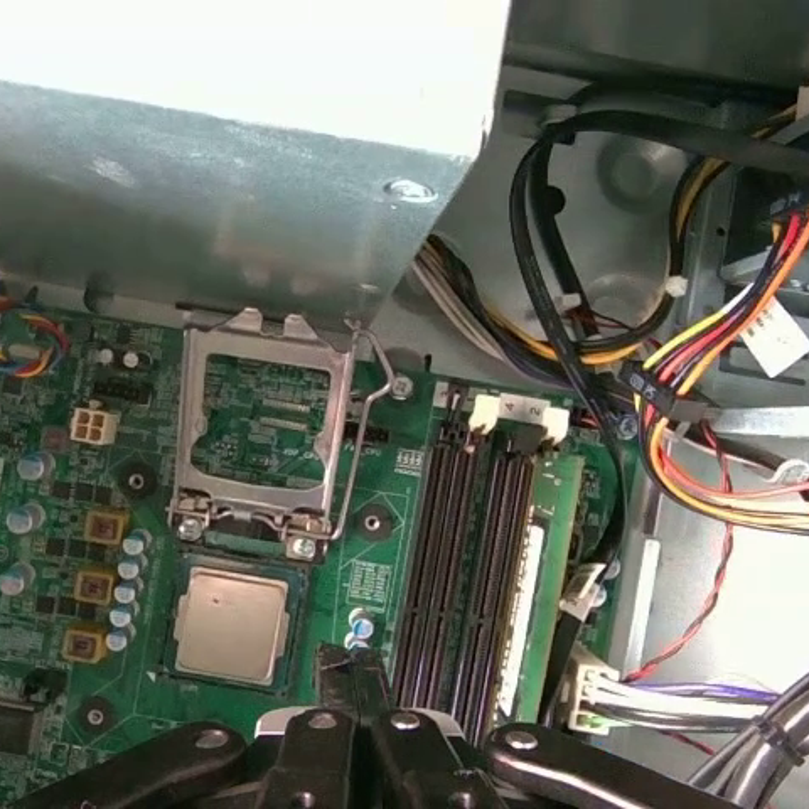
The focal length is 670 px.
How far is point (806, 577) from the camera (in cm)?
22.6
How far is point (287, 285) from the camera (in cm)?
15.7
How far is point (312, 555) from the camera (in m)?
0.211
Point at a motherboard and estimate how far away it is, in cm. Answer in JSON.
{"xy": [73, 622], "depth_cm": 20.9}
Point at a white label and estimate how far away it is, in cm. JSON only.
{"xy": [774, 337], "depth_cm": 17.6}
